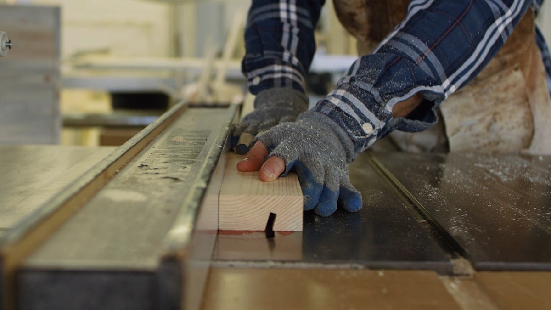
i need the depth for the gray knit glove at (316, 160)
Roughly is fine.
1.0 m

What's the depth to the surface at (452, 72)? Roughly is fine.
1.2 m

Of the surface at (22, 254) and the surface at (463, 23), which lies nearer to the camera?
The surface at (22, 254)

What is the distance between the surface at (22, 254) and the gray knit glove at (316, 160), measured point to point? Roughly is fine.
0.4 m

Along the viewing direction, how far away is the surface at (463, 53)? Roughly is fine.
1.2 m

